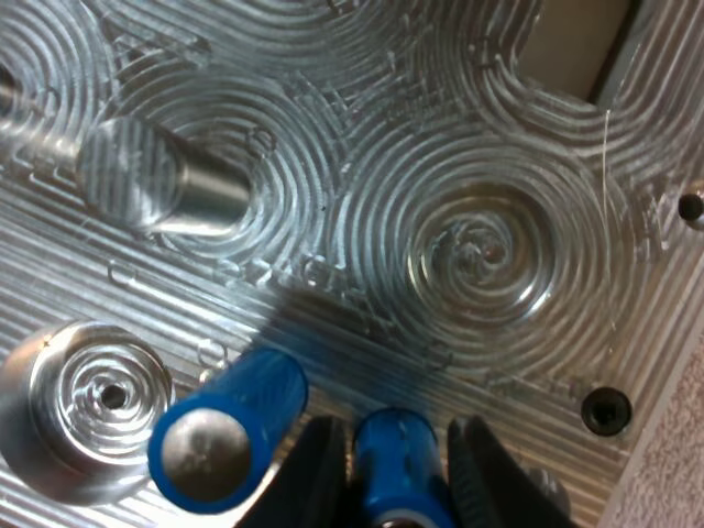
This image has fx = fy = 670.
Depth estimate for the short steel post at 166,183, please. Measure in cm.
10 centimetres.
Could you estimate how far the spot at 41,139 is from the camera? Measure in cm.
Somewhere near 15 centimetres.
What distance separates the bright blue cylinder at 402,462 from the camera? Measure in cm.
The bright blue cylinder at 402,462 sits about 11 centimetres away.
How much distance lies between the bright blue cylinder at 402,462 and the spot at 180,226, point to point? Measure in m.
Best guess: 0.05 metres.
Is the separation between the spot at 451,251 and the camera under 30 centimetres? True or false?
true
